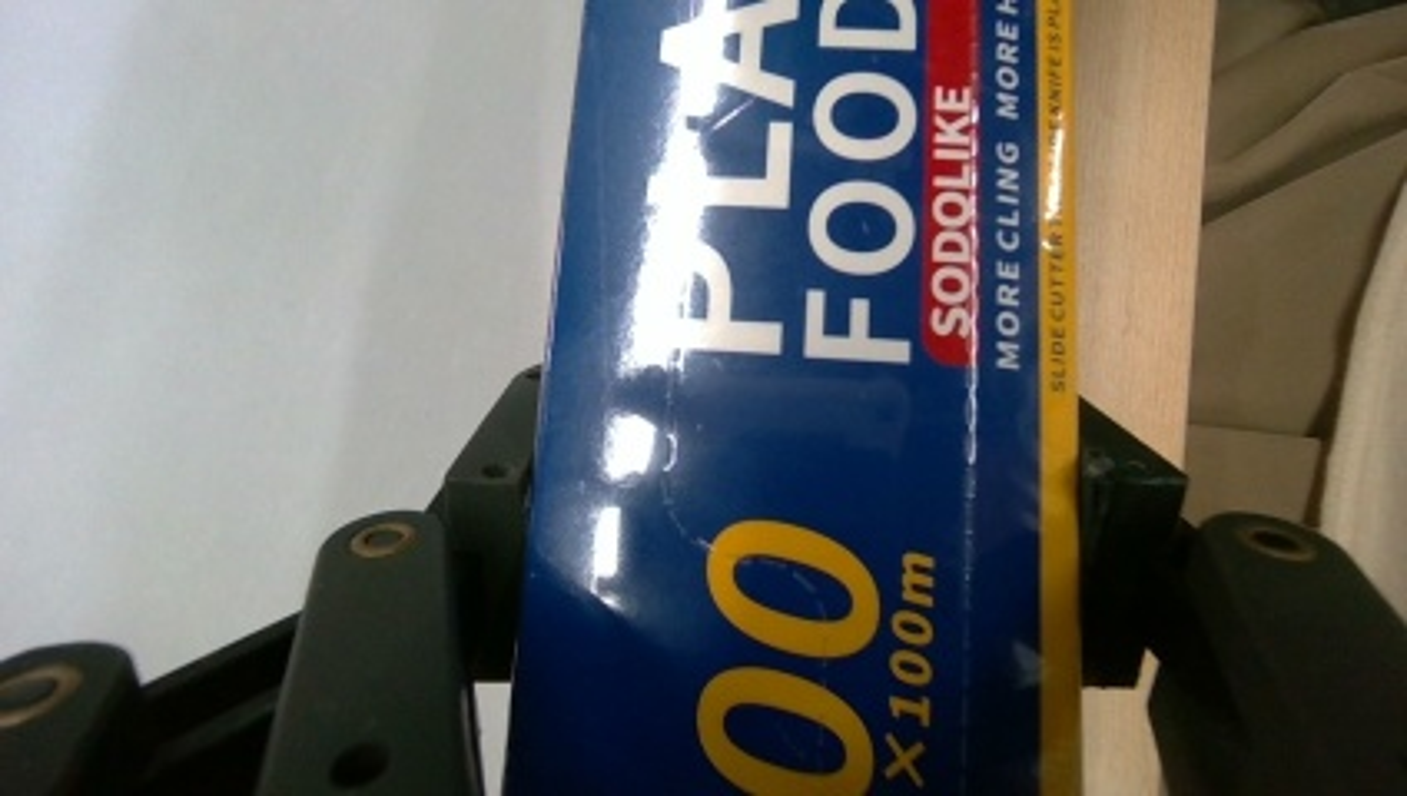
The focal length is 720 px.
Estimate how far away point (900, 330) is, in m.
0.075
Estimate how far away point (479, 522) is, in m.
0.078
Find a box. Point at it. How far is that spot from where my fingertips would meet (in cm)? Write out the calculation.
Where the fingertips would meet: pixel (768, 411), depth ≈ 11.2 cm
Box: pixel (804, 631), depth ≈ 7.0 cm
Forward = object depth - fingertip depth = 7.0 - 11.2 = -4.2 cm
Right of the fingertips ≈ 0.0 cm
Down from the fingertips ≈ 2.1 cm
Total distance = sqrt(forward^2 + right^2 + down^2) = sqrt((-4.2)^2 + 0.0^2 + 2.1^2) = 4.7 cm
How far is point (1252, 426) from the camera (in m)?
0.189
